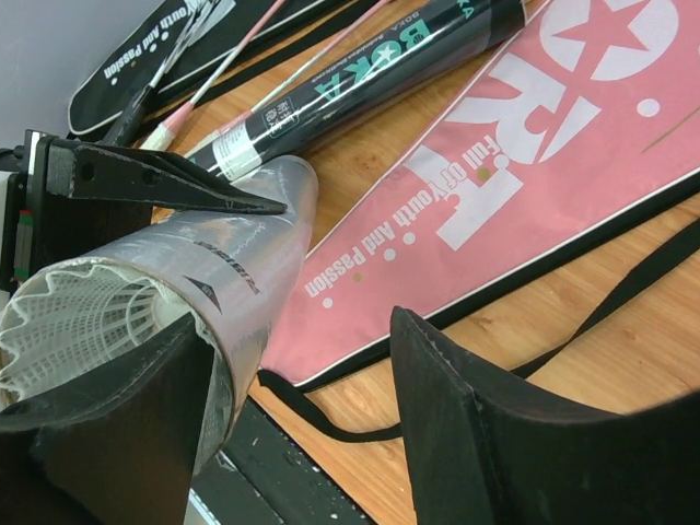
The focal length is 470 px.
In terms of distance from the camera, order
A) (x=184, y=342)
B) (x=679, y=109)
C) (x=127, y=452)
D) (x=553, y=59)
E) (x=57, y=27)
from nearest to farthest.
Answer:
1. (x=127, y=452)
2. (x=184, y=342)
3. (x=679, y=109)
4. (x=553, y=59)
5. (x=57, y=27)

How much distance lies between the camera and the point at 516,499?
6.5 centimetres

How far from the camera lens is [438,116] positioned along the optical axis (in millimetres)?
468

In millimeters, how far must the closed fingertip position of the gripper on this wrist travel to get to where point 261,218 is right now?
98

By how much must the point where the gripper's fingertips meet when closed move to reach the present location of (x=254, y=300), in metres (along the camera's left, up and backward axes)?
(0.009, 0.005, 0.001)

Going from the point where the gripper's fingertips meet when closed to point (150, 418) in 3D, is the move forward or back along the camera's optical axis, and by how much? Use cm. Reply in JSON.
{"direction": "back", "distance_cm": 6.4}

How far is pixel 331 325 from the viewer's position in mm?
463

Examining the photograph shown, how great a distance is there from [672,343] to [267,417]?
359 mm

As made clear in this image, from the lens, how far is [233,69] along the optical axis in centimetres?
57.8

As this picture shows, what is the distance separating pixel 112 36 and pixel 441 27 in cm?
50.9

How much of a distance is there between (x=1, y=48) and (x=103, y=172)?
1.832 ft

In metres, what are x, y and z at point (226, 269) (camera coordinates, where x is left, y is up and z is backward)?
(0.039, -0.002, -0.143)

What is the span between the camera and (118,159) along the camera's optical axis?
19.1cm

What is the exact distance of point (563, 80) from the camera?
434 mm

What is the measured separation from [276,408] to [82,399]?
42.7cm

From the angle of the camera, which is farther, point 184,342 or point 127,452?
point 184,342

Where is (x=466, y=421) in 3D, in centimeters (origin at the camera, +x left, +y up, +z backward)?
(-1.9, -2.6, -7.9)

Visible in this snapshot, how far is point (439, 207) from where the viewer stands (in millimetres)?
443

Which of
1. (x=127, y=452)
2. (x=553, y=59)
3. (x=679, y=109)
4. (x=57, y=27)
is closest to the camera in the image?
(x=127, y=452)

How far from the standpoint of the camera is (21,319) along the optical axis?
0.111 meters

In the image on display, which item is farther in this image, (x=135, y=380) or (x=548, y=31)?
(x=548, y=31)

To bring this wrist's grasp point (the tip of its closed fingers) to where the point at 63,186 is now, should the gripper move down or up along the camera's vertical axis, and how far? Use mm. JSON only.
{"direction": "up", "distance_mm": 48}

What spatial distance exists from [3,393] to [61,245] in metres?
0.094

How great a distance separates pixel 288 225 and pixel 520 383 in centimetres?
17.7

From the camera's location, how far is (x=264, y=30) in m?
0.555

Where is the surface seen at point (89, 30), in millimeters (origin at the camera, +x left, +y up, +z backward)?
(371, 331, -626)
